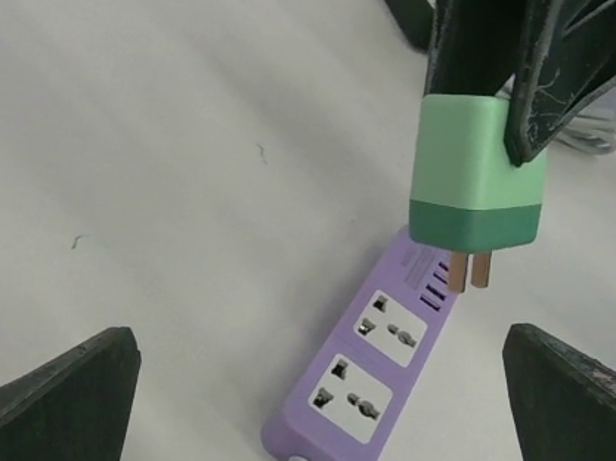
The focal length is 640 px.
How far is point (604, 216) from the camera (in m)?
0.53
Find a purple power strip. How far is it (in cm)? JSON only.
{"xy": [334, 420], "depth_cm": 28.6}
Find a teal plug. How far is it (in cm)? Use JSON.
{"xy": [477, 194], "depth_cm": 18.1}
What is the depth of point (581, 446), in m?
0.10
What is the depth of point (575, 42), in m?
0.19
